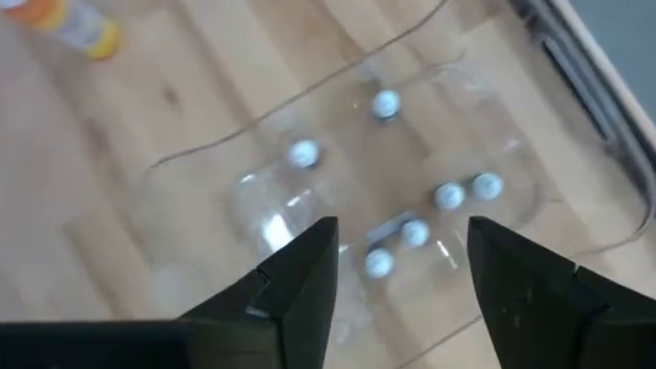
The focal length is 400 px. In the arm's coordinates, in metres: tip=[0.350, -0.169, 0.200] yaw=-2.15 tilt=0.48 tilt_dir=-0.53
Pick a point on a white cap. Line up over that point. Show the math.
White cap: pixel (305, 149)
Where the gripper would land: (393, 223)
Offset right in the image: about -0.062 m
Offset up in the image: about 0.051 m
Image right, in the arm's axes = (cos(yaw), sin(yaw)) = (cos(-2.15), sin(-2.15)) = (-0.547, -0.837)
Image up, in the arm's axes = (-sin(yaw), cos(yaw)) = (0.837, -0.547)
Move = offset right * image right + offset up * image up = -0.062 * (-0.547, -0.837) + 0.051 * (0.837, -0.547) = (0.077, 0.024) m
Goal = tip + move = (0.350, -0.169) + (0.077, 0.024) = (0.427, -0.145) m
Length of the move = sqrt(0.077^2 + 0.024^2) = 0.081 m
Lined up to begin with (within 0.02 m)? 0.081 >= 0.02, so no
